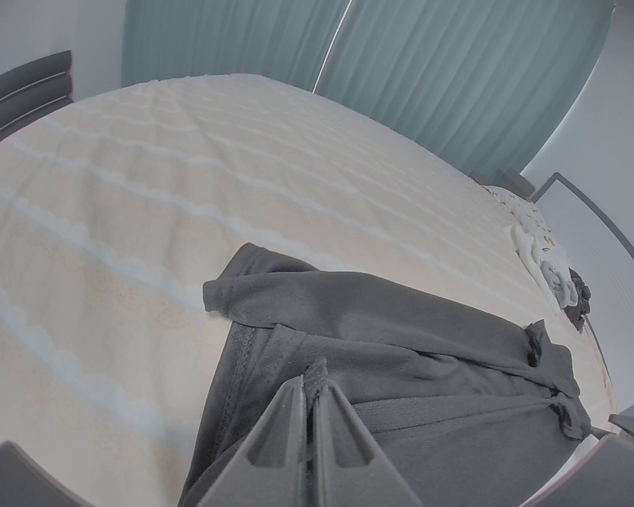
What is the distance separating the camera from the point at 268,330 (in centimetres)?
11.9

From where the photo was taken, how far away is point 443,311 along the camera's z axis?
16.9 centimetres

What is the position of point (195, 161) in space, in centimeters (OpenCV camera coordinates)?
(-14.2, -11.1, 22.7)

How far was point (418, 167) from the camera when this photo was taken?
64.0 cm

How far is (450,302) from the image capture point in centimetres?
17.9

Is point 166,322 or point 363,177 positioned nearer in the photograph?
point 166,322

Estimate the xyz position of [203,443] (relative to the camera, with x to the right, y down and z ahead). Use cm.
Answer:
(-5.5, 9.2, 7.4)

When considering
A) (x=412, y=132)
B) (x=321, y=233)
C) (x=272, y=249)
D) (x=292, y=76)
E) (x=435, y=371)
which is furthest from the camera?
(x=412, y=132)

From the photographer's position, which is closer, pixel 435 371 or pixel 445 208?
pixel 435 371

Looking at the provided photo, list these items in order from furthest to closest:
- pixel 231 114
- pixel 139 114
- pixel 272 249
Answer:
pixel 231 114
pixel 139 114
pixel 272 249

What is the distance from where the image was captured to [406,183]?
454mm

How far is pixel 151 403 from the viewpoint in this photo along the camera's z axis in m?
0.08

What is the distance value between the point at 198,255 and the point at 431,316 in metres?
0.19

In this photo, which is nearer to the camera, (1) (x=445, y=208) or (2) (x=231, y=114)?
(2) (x=231, y=114)

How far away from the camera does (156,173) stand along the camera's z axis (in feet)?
0.63

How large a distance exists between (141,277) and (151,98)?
0.49 m

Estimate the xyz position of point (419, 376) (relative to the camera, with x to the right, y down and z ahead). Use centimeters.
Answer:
(7.1, 8.2, 12.7)

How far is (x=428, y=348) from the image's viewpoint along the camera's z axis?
0.460 feet

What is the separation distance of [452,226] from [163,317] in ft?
1.57

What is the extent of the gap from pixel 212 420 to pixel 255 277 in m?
0.08

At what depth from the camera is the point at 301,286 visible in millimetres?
127

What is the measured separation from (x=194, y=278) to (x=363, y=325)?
0.12 metres

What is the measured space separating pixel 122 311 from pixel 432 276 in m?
0.30
